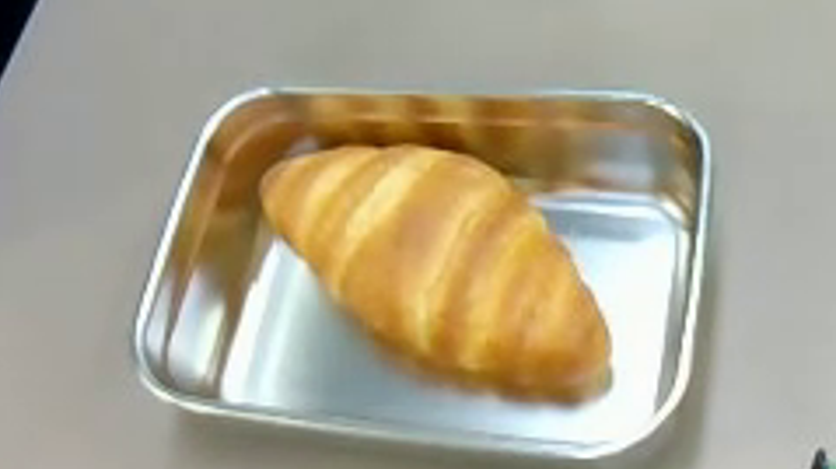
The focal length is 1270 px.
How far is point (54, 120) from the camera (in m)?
0.553
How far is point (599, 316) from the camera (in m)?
0.419
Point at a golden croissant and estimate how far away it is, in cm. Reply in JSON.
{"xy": [418, 236], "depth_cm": 42.3}
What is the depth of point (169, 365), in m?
0.443
